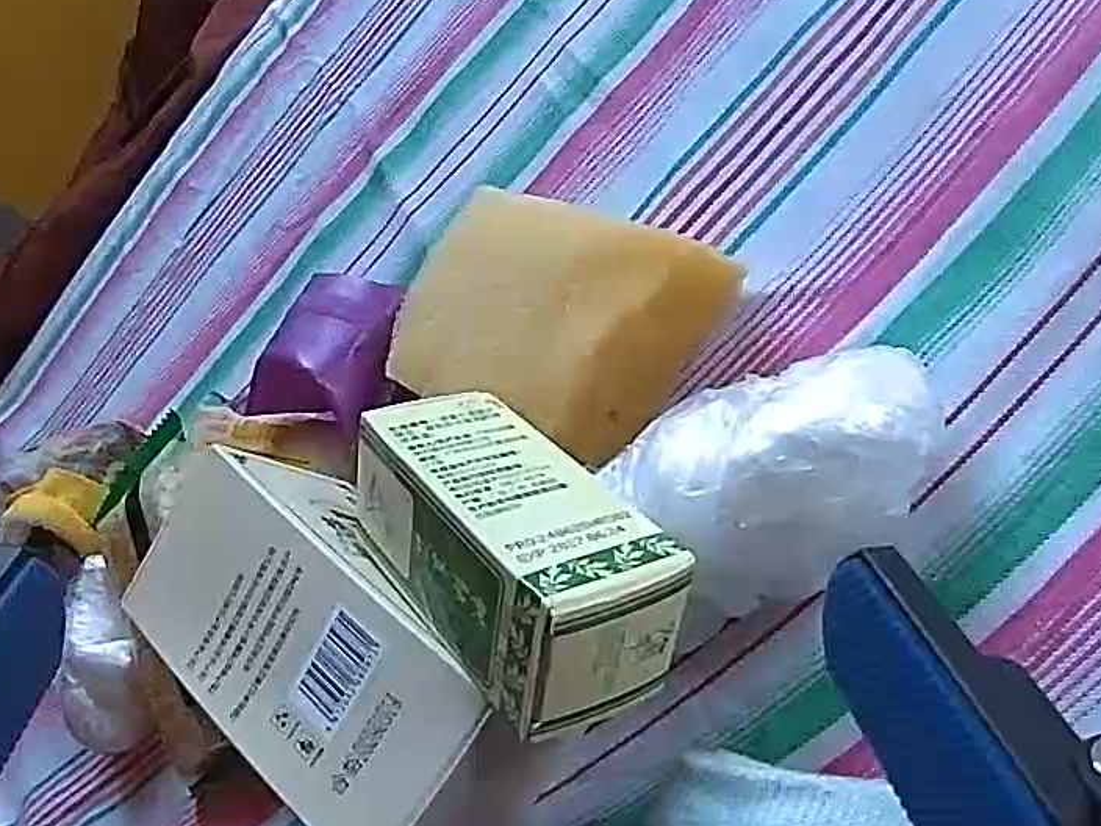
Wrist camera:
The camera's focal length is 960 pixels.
### Ranking the objects by how close they appear to the image's bottom edge, closest first, does the barcode rank above the purple packet at pixel x=326, y=354?
yes

### With a gradient filter shading the lower part of the frame, which of the barcode or the purple packet at pixel x=326, y=354 receives heavier shading?
the barcode

